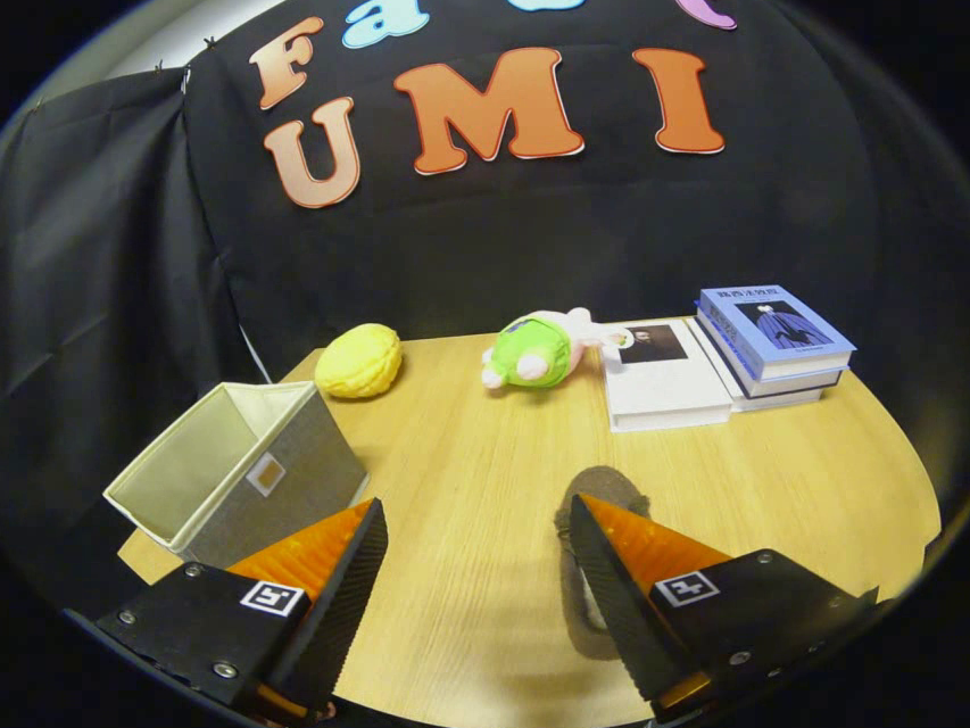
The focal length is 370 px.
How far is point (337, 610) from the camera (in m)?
0.070
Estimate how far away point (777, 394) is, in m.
0.360
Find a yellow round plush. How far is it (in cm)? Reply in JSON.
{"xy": [359, 360], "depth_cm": 60.7}
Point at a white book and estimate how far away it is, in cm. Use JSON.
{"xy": [669, 394], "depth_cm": 42.0}
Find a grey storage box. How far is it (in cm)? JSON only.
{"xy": [249, 470], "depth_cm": 25.1}
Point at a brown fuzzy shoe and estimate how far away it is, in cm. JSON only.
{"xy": [597, 481], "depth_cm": 29.2}
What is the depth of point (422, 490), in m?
0.406
